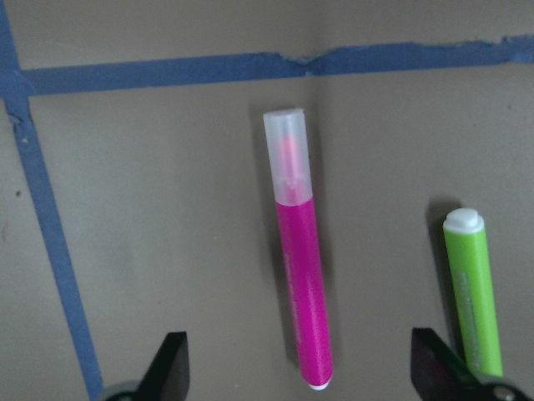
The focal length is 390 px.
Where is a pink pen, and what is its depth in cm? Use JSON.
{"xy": [284, 124], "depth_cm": 14.7}
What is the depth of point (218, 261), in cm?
17.8
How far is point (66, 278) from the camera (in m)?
0.184
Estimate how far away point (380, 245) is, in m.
0.172
